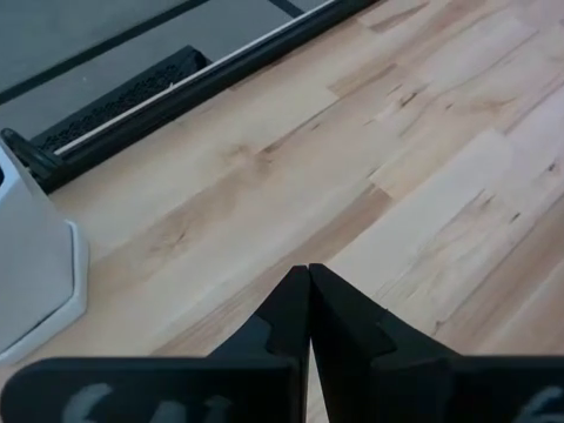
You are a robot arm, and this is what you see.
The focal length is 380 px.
(1) From this vantage point, how far off is pixel (168, 166)? [centimeters]
Solution: approximately 38.1 centimeters
(2) Depth check: which is nearer the camera, pixel (384, 276) or pixel (471, 150)?
Solution: pixel (384, 276)
(3) Say the depth of pixel (159, 272). [centimeters]
Solution: approximately 32.5 centimeters
(4) Tell me the depth offset from pixel (188, 319) to pixel (451, 156). [centimeters]
Solution: approximately 8.5 centimeters
(5) What's the 3D distance pixel (188, 319) to pixel (471, 150)? [centimeters]
Solution: approximately 32.1 centimeters
(6) For the log: distance between pixel (168, 166) and pixel (249, 101)? [centimeters]
Solution: approximately 11.8 centimeters
(7) Q: distance between pixel (451, 156) and pixel (159, 272)? [centimeters]
Solution: approximately 30.5 centimeters
(8) Guess how far pixel (249, 101) is from the lens. [centimeters]
Solution: approximately 42.5 centimeters
